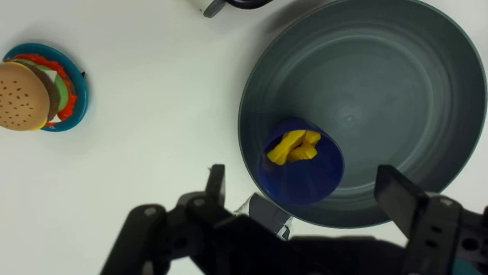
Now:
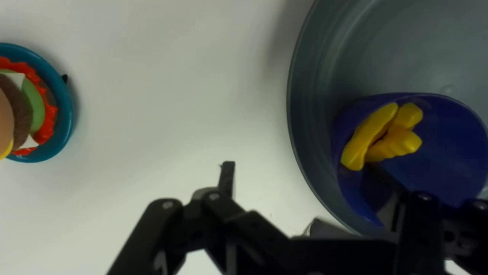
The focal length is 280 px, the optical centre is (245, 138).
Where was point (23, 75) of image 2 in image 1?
[55, 72]
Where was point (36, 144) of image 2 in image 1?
[59, 120]
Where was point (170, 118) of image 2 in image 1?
[158, 112]
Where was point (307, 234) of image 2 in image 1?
[248, 203]
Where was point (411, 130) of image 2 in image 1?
[314, 144]
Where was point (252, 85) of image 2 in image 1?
[219, 97]
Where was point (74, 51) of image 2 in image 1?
[92, 56]
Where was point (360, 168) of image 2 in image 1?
[282, 163]
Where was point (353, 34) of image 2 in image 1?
[290, 74]
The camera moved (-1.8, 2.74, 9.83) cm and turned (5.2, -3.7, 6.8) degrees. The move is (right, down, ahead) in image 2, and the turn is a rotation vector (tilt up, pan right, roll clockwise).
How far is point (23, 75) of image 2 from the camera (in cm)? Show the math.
Same point in image 1: (55, 72)
Lens distortion: small
Corrected for the turn = (55, 72) rotated by (-5.2, 3.7, -6.8) degrees = (78, 121)
Parallax in x = 78 - 23 = 55 px
Pixels from centre = 78 - 245 = -167 px
Depth = (focal length * move right - pixels from centre * move ahead) / parallax = (280 * (-1.8) - (-167) * 9.83) / 55 = (-504 - (-1641.61)) / 55 = 1137.61 / 55 = 20.7 cm
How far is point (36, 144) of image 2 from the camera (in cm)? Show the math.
Same point in image 1: (59, 120)
Lens distortion: small
Corrected for the turn = (59, 120) rotated by (-5.2, 3.7, -6.8) degrees = (84, 166)
Parallax in x = 84 - 36 = 48 px
Pixels from centre = 84 - 245 = -161 px
Depth = (focal length * move right - pixels from centre * move ahead) / parallax = (280 * (-1.8) - (-161) * 9.83) / 48 = (-504 - (-1582.63)) / 48 = 1078.63 / 48 = 22.5 cm
